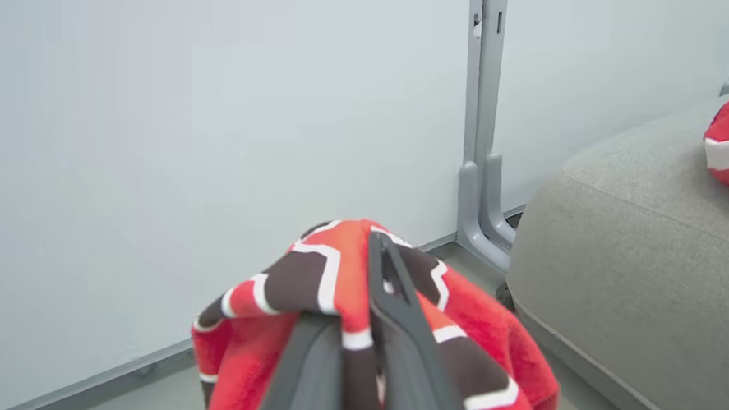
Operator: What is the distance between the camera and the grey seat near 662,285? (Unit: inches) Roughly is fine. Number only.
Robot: 16
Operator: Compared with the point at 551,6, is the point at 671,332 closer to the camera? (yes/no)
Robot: yes
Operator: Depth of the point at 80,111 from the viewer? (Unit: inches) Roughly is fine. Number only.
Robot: 18
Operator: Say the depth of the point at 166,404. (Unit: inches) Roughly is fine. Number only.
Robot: 24
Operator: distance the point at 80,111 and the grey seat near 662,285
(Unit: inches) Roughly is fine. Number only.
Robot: 26
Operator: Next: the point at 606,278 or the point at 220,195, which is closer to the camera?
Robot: point at 606,278
